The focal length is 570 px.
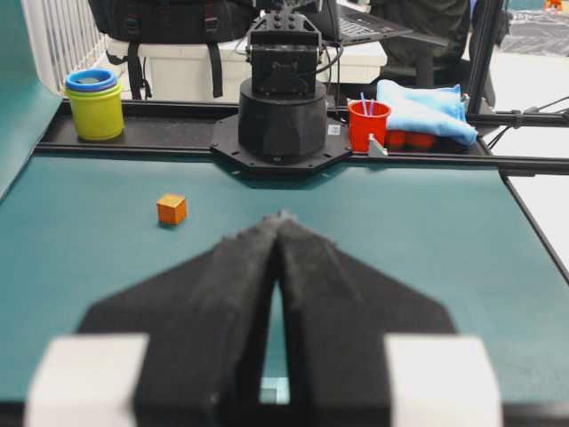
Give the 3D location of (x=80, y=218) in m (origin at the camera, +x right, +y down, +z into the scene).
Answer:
(-0.233, 0.010, 0.681)

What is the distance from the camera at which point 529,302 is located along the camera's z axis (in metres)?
0.56

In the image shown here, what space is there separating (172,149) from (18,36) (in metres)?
0.25

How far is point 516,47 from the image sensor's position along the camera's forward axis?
3.58 meters

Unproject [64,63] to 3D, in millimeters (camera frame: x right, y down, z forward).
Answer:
(-521, -363, 1400)

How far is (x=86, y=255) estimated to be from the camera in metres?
0.62

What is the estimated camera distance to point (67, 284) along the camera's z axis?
57.4 centimetres

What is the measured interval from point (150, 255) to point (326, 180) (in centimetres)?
27.7

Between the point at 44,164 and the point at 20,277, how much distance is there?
0.27 metres

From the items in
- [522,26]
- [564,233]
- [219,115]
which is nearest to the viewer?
[564,233]

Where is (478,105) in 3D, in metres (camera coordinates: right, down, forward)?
(0.339, -0.173, 0.937)

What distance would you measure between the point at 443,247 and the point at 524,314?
126mm

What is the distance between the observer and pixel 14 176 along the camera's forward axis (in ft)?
2.49

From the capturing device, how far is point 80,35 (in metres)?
1.51

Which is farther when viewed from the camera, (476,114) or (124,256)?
(476,114)

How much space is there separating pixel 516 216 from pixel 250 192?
1.103 ft

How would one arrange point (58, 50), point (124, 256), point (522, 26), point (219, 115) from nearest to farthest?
point (124, 256), point (219, 115), point (58, 50), point (522, 26)

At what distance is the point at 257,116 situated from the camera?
2.352ft

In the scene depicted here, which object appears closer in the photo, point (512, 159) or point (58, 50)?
point (512, 159)

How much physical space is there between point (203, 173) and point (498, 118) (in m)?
0.53

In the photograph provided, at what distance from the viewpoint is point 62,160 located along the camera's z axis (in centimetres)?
81.4

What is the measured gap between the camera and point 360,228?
674mm

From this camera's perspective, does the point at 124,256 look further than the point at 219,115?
No
